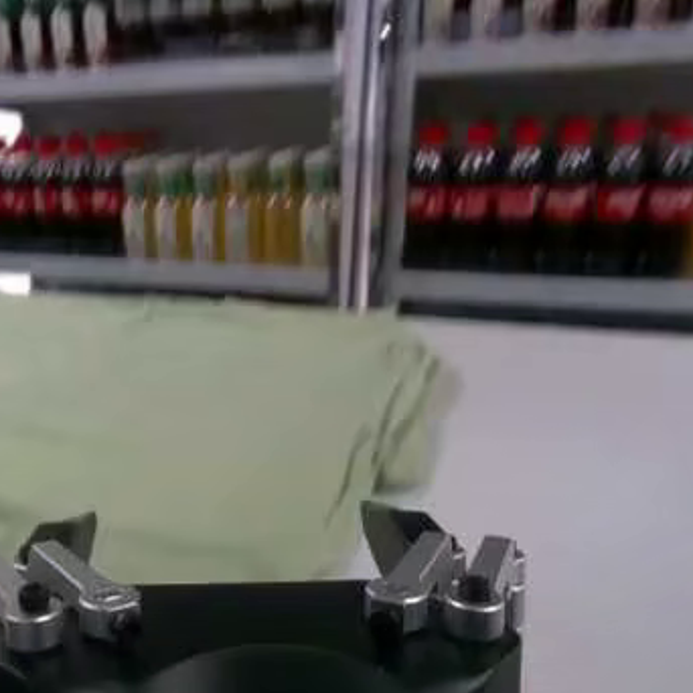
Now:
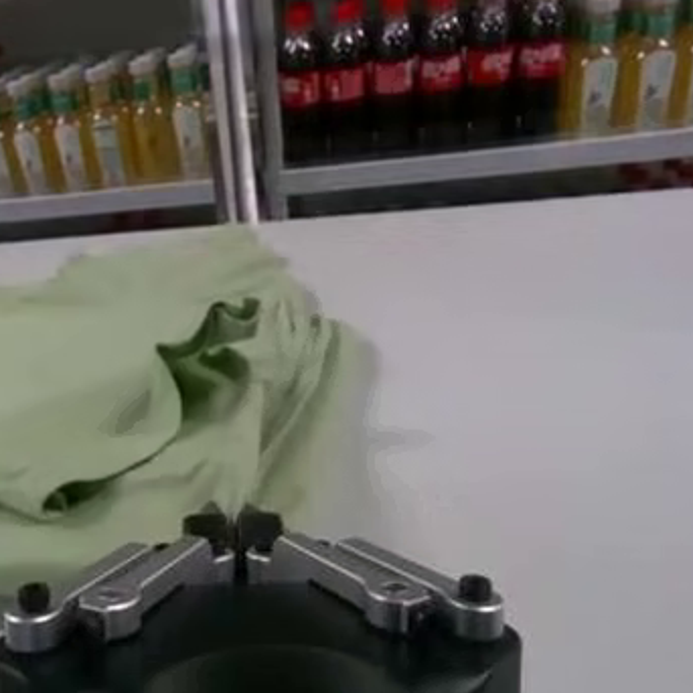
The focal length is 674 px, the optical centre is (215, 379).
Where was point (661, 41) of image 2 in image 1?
out of view
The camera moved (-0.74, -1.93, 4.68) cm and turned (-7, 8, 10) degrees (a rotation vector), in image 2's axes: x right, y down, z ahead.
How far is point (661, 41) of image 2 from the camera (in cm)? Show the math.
Match in image 1: out of view, so can't triangulate
Depth: about 94.6 cm
